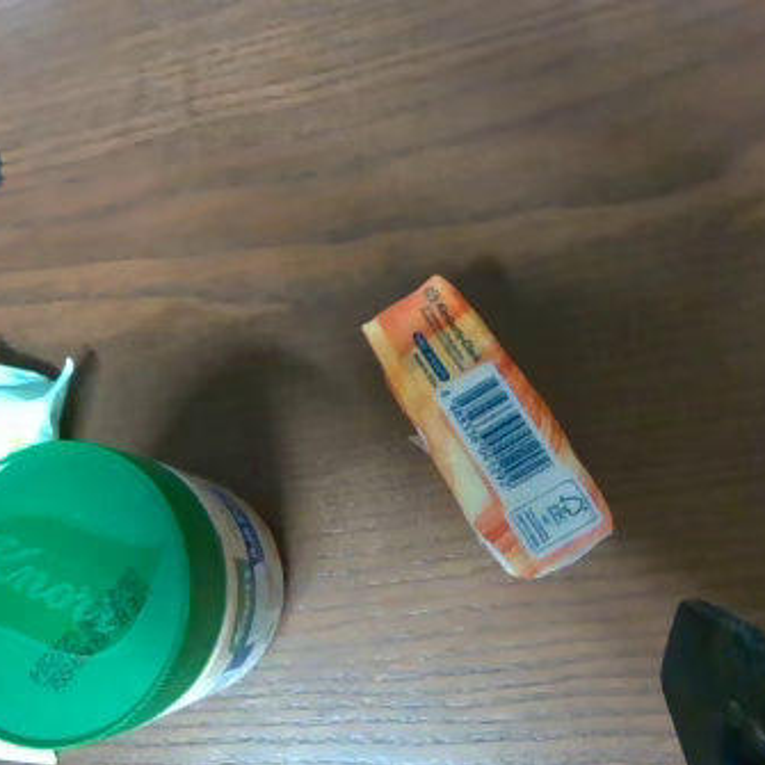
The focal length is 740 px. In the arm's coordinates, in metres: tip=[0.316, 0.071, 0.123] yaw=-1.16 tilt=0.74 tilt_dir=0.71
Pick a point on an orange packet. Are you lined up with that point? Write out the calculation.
Orange packet: pixel (496, 444)
Spot straight below the gripper: (390, 641)
Error right in the picture ~ 0.032 m
Error up in the picture ~ 0.047 m
Picture right, in the arm's axes = (cos(yaw), sin(yaw)) = (cos(-1.16), sin(-1.16)) = (0.399, -0.917)
Picture up, in the arm's axes = (-sin(yaw), cos(yaw)) = (0.917, 0.399)
Move = error right * picture right + error up * picture up = 0.032 * (0.399, -0.917) + 0.047 * (0.917, 0.399) = (0.056, -0.011) m
New position = tip + move = (0.316, 0.071) + (0.056, -0.011) = (0.372, 0.060) m
Distance to move = sqrt(0.056**2 + (-0.011)**2) = 0.057 m
Lined up (within 0.02 m)? 0.057 >= 0.02, so no
